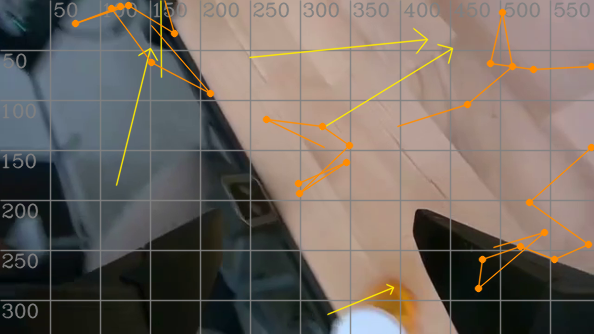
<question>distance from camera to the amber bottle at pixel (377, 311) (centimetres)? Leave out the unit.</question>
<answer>16.9</answer>
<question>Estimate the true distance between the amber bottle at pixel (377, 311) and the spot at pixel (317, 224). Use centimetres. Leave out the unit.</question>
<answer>9.7</answer>
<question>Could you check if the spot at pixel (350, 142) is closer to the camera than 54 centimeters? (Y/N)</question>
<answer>Y</answer>
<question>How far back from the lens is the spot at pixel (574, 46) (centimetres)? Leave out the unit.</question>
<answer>17.8</answer>
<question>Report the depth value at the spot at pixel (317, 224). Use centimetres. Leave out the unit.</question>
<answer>25.6</answer>
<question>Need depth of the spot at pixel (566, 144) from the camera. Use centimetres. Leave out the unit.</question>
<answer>17.9</answer>
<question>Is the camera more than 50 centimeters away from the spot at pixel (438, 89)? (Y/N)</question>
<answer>N</answer>
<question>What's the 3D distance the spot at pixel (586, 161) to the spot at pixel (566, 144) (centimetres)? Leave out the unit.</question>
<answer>1.4</answer>
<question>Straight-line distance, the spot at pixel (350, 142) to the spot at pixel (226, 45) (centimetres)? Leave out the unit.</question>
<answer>16.7</answer>
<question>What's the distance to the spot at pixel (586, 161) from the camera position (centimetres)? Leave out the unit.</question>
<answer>17.5</answer>
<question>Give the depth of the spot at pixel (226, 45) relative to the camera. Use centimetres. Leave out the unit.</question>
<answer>30.6</answer>
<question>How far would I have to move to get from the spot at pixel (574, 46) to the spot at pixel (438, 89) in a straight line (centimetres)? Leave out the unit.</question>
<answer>7.5</answer>
